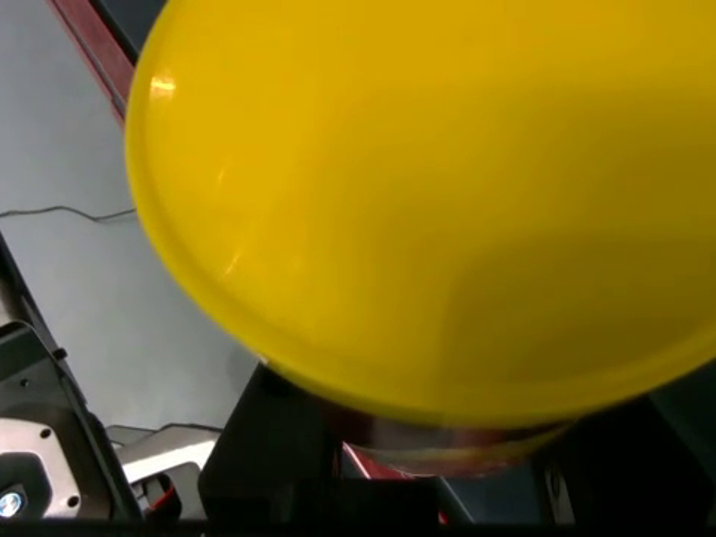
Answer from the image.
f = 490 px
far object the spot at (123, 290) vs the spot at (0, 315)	The spot at (123, 290)
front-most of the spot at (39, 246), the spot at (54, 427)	The spot at (54, 427)
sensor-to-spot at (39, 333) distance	45cm
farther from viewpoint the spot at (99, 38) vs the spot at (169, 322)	The spot at (169, 322)
